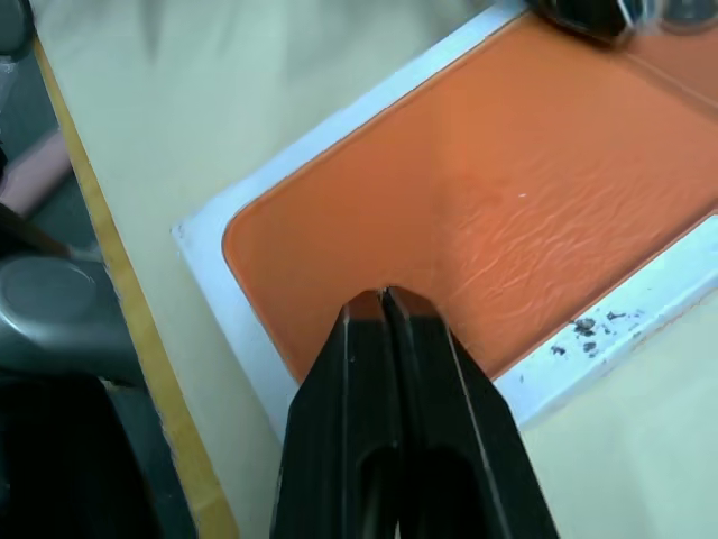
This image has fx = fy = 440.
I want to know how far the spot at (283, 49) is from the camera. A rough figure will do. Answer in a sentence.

As far as I can tell, the spot at (283, 49) is 0.18 m from the camera.

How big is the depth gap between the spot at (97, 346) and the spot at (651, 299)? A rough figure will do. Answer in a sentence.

The offset in depth of the spot at (97, 346) relative to the spot at (651, 299) is 0.22 m.

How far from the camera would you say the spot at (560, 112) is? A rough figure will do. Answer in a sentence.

The distance from the camera to the spot at (560, 112) is 0.11 m.

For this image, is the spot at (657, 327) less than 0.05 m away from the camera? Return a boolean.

false

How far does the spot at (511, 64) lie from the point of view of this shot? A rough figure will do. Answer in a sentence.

As far as I can tell, the spot at (511, 64) is 0.12 m from the camera.

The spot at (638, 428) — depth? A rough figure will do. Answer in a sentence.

The camera sees the spot at (638, 428) at a depth of 0.10 m.

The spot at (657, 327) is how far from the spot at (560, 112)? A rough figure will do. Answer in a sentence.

The straight-line distance between the spot at (560, 112) and the spot at (657, 327) is 0.06 m.

